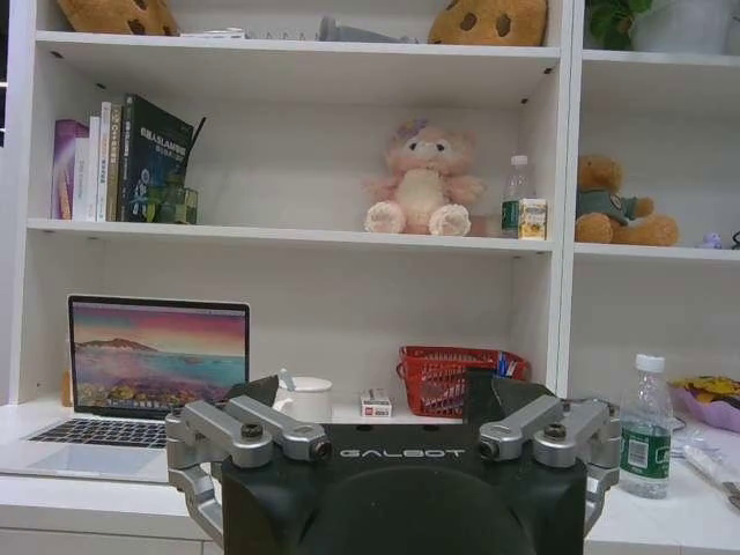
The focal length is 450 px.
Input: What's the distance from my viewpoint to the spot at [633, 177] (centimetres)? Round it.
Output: 104 centimeters
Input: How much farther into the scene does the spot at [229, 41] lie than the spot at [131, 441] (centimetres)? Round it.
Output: 15 centimeters
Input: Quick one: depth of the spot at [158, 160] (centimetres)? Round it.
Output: 96 centimeters
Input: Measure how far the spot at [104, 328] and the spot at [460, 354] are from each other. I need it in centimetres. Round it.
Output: 71 centimeters
